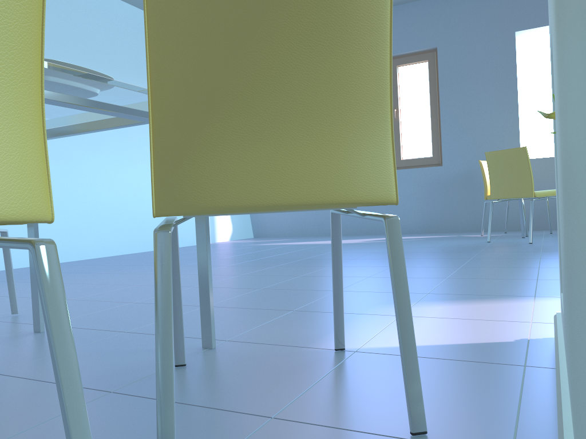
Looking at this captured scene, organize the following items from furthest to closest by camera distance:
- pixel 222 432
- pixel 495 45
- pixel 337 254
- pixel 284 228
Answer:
pixel 284 228 > pixel 495 45 > pixel 337 254 > pixel 222 432

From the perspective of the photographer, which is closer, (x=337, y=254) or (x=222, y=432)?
(x=222, y=432)

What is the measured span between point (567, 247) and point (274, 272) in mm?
2265

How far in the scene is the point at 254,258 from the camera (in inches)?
141

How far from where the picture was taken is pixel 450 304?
5.34ft

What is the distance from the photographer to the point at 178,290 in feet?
3.58

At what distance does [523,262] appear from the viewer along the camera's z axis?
2.62 metres

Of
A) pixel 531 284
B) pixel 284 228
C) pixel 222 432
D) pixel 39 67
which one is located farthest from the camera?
pixel 284 228

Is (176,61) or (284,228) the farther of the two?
(284,228)

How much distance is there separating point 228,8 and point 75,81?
0.38 m

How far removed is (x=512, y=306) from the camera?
155cm

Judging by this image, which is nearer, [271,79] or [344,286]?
[271,79]

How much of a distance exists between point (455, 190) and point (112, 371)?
4.77m

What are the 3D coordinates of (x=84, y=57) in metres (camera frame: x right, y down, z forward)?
(-1.85, -1.44, 4.49)

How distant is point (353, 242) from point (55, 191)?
2.60m

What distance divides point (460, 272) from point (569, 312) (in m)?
1.89

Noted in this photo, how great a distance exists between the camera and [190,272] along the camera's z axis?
2934 millimetres

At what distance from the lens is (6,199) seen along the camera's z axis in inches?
18.0

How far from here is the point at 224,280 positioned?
8.16ft

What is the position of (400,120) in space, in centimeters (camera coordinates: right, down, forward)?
(119, -110, 564)

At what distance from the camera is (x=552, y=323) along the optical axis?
132 centimetres

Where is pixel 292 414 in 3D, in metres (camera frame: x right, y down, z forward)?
(0.00, 0.32, 0.82)

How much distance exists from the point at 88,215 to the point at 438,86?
12.3 feet
